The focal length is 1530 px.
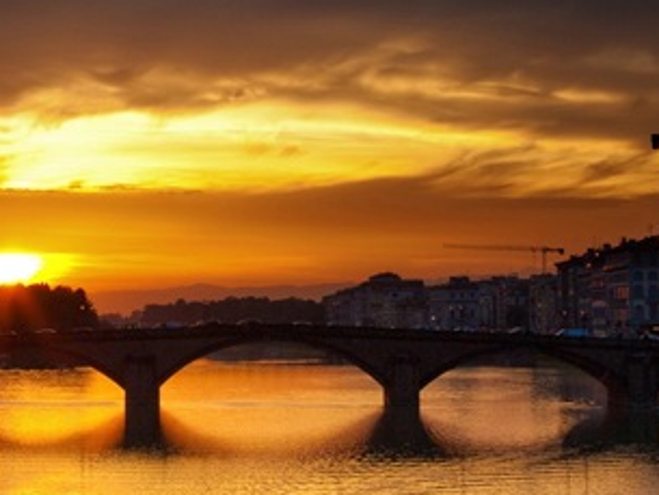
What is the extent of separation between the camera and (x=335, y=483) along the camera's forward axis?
70.4 meters

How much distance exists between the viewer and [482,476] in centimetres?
7450

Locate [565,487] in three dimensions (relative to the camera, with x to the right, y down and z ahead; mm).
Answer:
(10689, 10956, 70525)

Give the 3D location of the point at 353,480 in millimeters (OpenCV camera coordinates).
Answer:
(1100, 10897, 71322)

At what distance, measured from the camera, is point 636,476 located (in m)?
75.3

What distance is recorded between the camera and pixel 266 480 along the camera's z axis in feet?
233

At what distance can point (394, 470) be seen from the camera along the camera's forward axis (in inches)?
3010

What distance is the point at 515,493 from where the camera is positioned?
6779 cm

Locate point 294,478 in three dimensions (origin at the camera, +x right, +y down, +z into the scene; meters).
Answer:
(-1.63, 10.92, 71.90)

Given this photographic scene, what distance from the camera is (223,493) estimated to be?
216 feet

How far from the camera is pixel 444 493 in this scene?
222 feet

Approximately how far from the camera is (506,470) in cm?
7739
